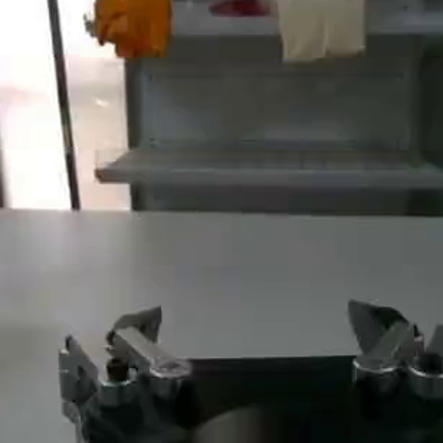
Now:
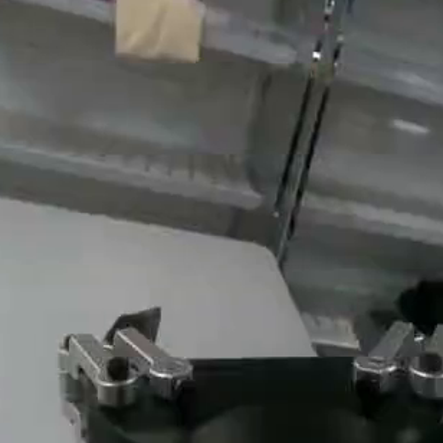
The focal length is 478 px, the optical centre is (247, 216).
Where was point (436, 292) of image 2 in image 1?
out of view
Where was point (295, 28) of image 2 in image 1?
out of view
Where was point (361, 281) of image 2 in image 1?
out of view
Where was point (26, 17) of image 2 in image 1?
[187, 53]
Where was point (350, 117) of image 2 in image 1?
out of view
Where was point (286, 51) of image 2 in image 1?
out of view
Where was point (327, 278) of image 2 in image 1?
out of view
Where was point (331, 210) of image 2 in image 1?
out of view
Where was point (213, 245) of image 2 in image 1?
out of view
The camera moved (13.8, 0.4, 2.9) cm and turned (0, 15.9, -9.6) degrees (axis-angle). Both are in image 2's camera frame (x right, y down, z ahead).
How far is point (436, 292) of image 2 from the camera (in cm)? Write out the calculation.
Same point in image 1: out of view, so can't triangulate
Depth by eye: about 159.2 cm
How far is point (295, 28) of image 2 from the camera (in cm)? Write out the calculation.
Same point in image 1: out of view, so can't triangulate
Depth by eye: about 127.5 cm
